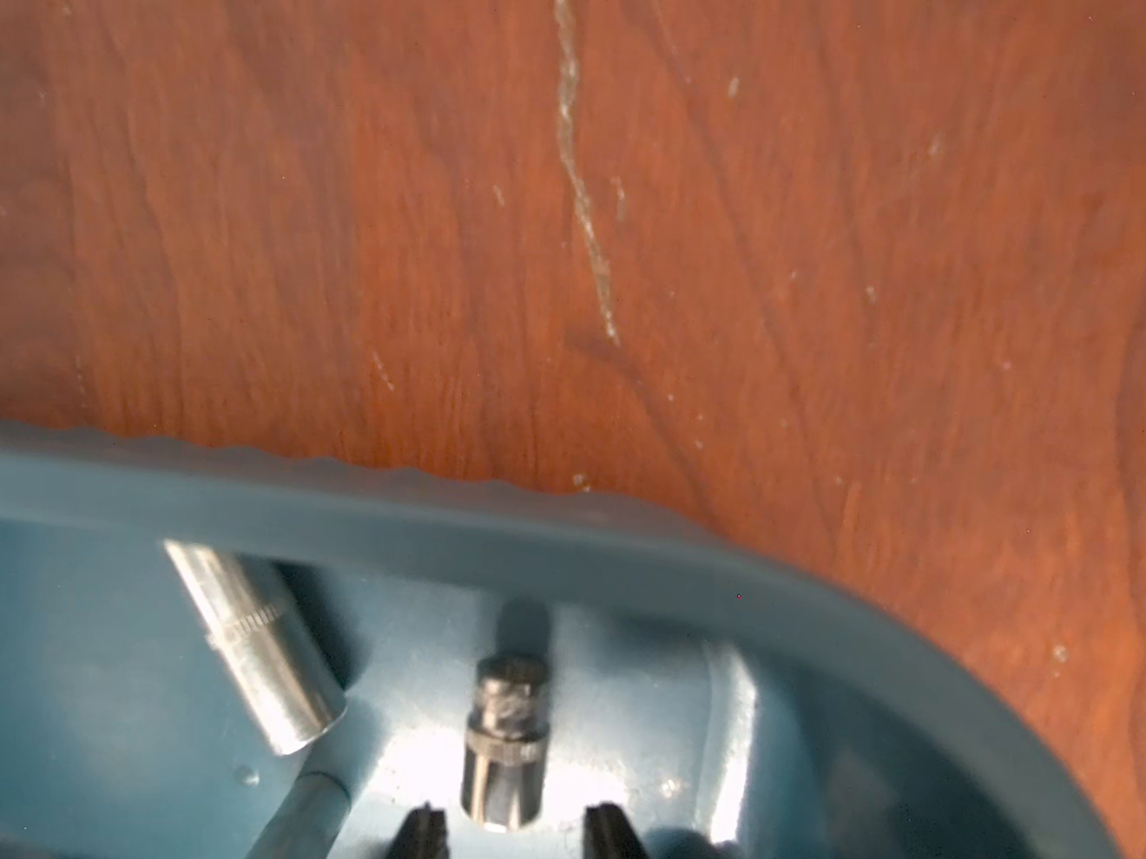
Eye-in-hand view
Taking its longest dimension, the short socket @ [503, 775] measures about 3 cm.
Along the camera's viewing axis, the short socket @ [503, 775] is 11 cm out.
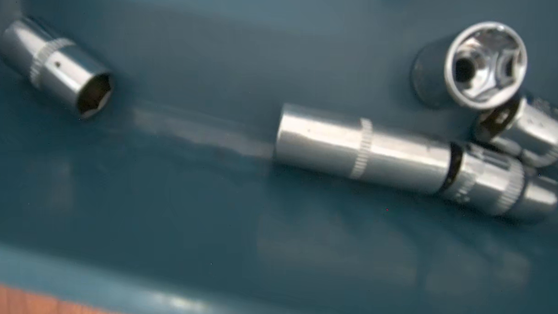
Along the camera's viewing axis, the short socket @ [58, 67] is 9 cm out.
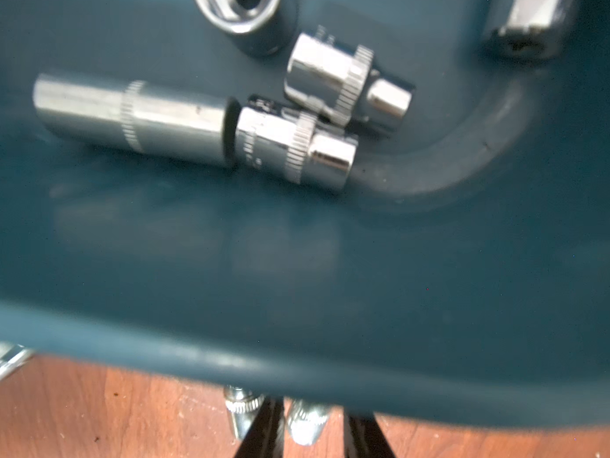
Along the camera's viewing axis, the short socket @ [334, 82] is 7 cm out.
